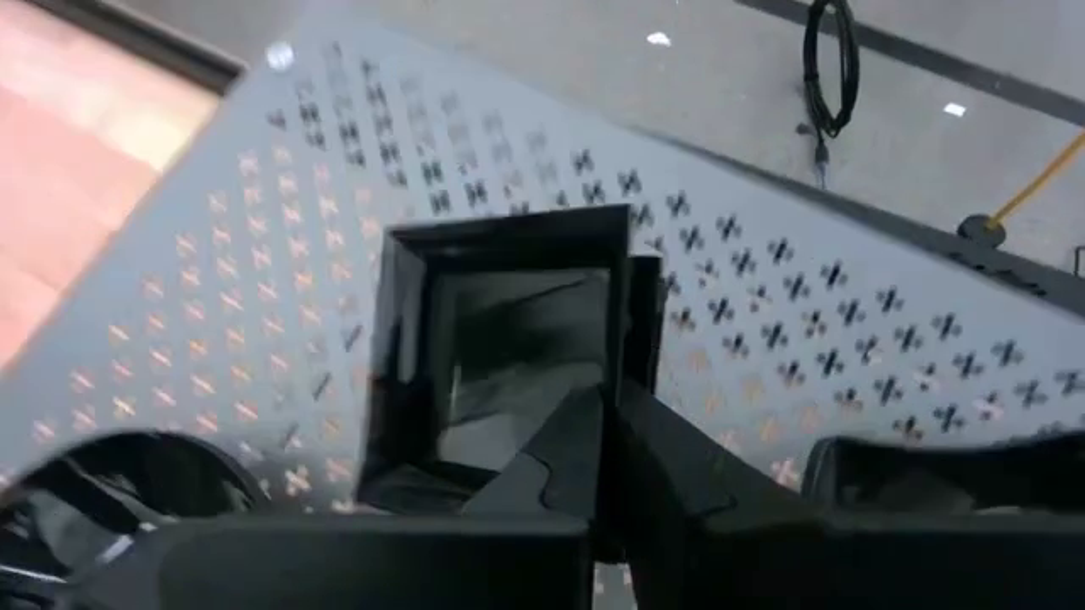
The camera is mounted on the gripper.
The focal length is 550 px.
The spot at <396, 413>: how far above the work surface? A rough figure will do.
It's 2 centimetres up.
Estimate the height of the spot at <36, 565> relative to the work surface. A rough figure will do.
Its height is 3 centimetres.
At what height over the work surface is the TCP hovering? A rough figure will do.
The drop is 4 centimetres.
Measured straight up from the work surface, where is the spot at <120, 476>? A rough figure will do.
It's 2 centimetres up.
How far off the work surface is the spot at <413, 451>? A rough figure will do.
Its height is 2 centimetres.
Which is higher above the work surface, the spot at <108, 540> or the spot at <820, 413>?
It's the spot at <108, 540>.
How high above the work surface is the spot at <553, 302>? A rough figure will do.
Its height is 3 centimetres.
